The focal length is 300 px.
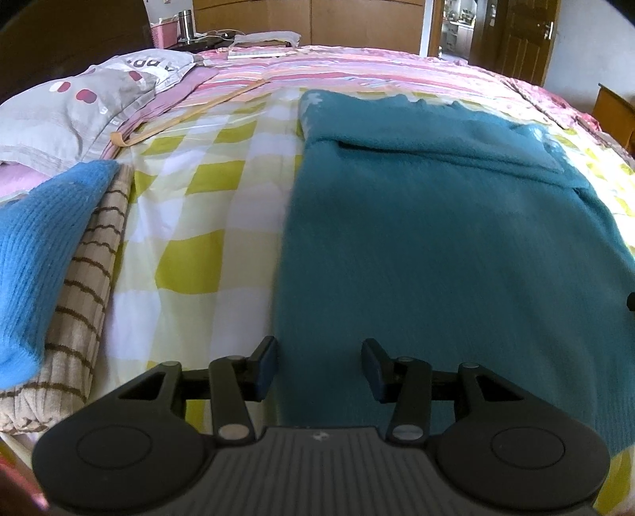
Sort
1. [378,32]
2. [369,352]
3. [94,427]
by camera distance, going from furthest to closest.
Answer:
1. [378,32]
2. [369,352]
3. [94,427]

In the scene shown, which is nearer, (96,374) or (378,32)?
(96,374)

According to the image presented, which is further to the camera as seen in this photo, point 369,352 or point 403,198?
point 403,198

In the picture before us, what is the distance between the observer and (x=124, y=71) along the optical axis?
420 millimetres

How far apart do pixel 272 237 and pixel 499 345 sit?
18.2 cm

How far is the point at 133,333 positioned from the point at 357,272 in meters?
0.165

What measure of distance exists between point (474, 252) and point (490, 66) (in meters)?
3.640

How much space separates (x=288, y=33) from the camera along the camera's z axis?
1.121 meters

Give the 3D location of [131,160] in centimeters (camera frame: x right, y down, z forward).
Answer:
(-25.6, -15.7, 32.1)

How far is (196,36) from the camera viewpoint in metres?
1.062

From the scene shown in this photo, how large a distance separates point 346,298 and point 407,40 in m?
2.401

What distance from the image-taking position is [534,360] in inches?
6.00

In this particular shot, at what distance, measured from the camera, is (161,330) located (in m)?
0.178

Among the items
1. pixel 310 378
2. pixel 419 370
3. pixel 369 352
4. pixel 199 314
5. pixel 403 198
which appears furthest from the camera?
pixel 403 198

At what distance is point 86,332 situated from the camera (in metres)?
0.152

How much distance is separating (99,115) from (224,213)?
1.091 feet

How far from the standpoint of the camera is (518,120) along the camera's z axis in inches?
19.31

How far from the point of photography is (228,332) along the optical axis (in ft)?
0.578

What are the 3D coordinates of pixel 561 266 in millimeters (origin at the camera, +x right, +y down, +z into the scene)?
(221, -9, 203)

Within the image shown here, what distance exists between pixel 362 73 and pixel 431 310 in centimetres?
69.9

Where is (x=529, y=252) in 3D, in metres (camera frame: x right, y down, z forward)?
(0.184, -0.020, 0.212)

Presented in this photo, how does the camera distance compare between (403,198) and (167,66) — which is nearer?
(403,198)

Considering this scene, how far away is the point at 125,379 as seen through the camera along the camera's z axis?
0.155m
